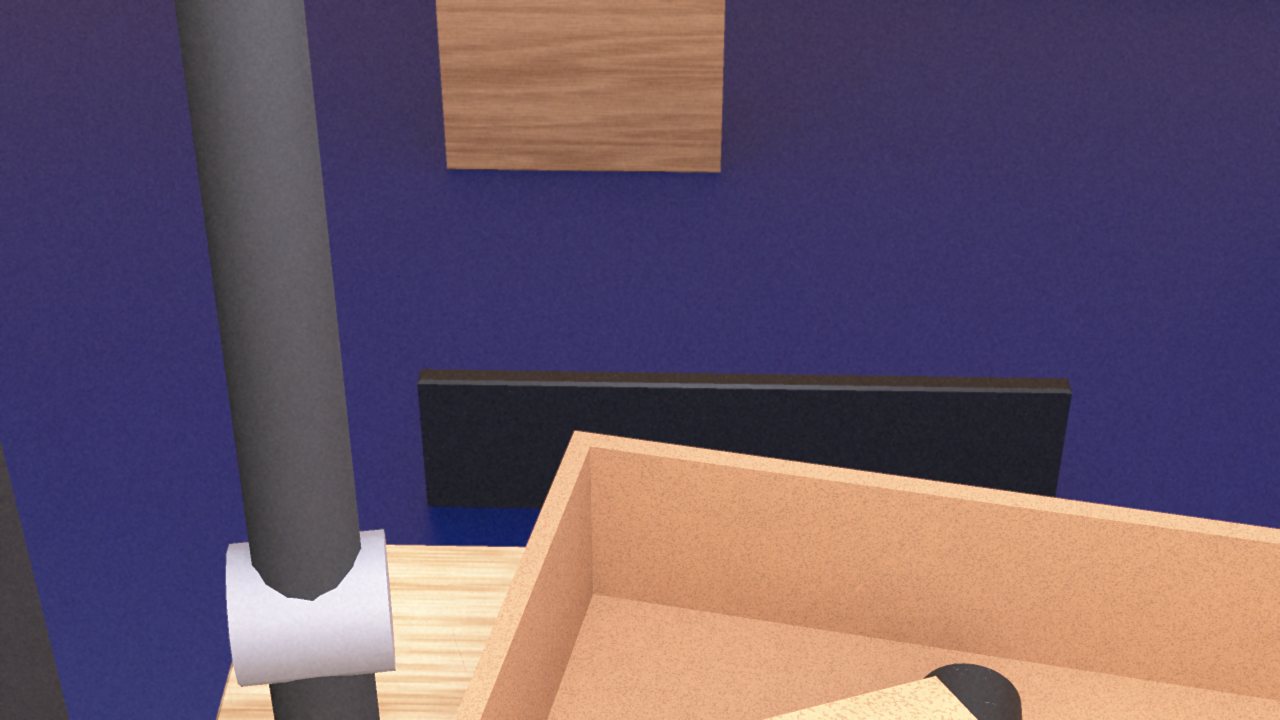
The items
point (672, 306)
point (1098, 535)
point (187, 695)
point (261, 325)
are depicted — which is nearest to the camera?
point (261, 325)

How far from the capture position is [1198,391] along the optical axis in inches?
108.20

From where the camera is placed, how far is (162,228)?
3.111 m

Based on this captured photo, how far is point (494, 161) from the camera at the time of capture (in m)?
3.249

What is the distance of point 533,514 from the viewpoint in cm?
252.9

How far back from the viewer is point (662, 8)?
3.077m

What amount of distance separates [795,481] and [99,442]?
5.765 ft

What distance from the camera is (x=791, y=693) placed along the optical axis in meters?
1.128

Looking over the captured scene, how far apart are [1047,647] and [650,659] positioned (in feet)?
0.774

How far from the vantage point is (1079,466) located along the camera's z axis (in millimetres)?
2609

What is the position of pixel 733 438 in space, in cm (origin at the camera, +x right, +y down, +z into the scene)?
(12.0, 10.0, 245.7)

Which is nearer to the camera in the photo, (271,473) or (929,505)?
(271,473)

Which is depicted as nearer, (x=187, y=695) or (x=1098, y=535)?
(x=1098, y=535)

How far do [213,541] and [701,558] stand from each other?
4.773 feet

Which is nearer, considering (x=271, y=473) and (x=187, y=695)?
(x=271, y=473)

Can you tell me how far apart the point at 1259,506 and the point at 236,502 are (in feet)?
4.445

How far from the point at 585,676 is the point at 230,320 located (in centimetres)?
40.8

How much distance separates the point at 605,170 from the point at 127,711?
4.464ft

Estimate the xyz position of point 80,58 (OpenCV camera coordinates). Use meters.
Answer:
(-1.050, -0.566, 3.604)

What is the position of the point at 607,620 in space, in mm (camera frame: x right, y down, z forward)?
(-20, 160, 1178)

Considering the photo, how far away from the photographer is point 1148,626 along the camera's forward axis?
1.113 meters

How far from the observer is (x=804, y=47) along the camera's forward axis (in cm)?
363.8

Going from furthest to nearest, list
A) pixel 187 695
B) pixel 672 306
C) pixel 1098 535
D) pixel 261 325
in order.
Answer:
1. pixel 672 306
2. pixel 187 695
3. pixel 1098 535
4. pixel 261 325
